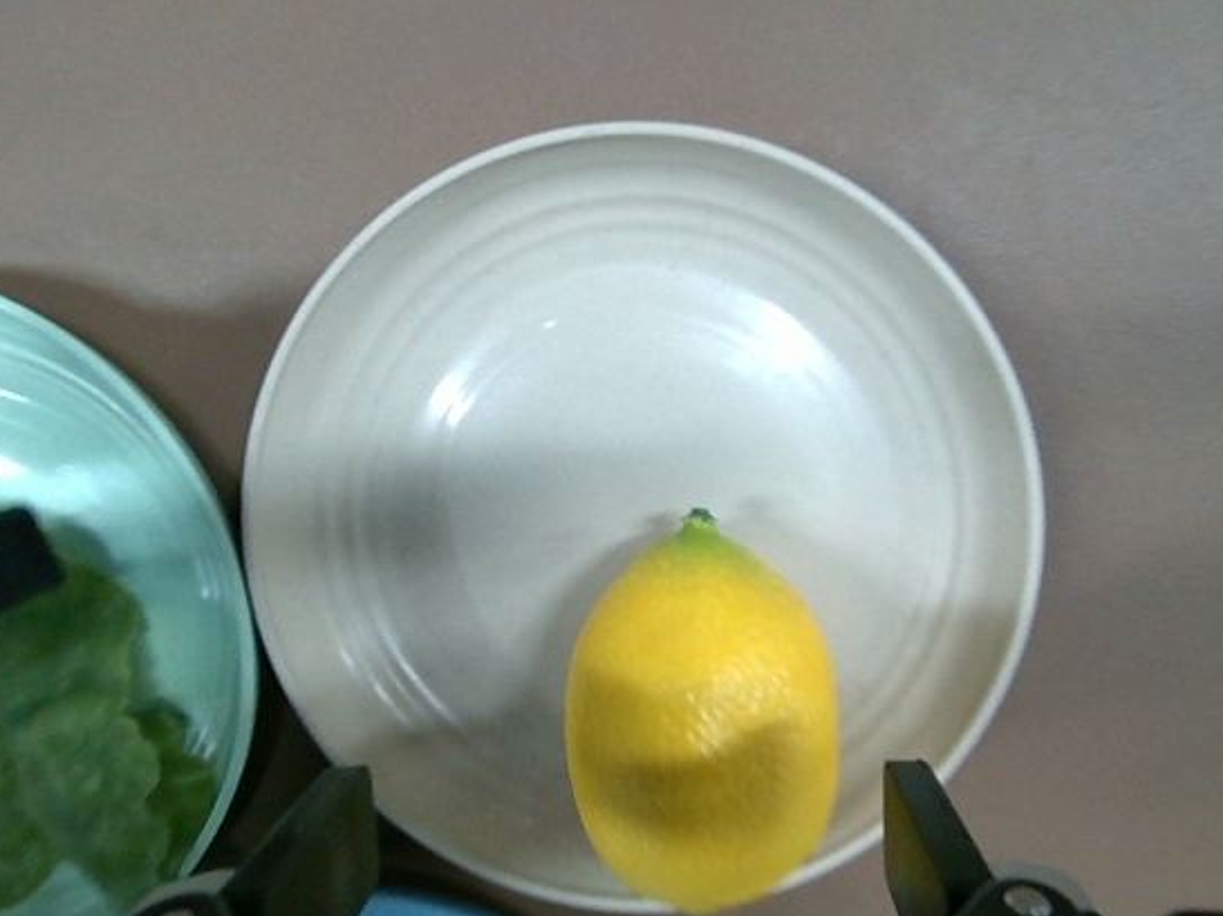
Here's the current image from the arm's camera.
Give me the width of the lemon, please.

68 mm

